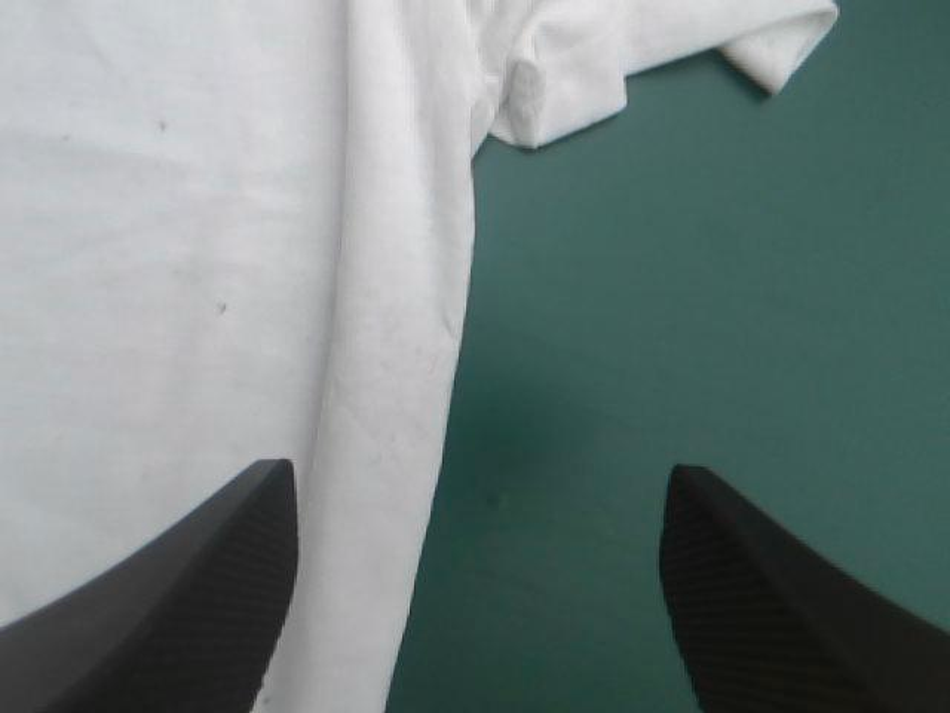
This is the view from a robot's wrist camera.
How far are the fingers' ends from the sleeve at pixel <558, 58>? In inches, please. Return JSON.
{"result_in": 6}

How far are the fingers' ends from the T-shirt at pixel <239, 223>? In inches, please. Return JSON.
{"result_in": 5}

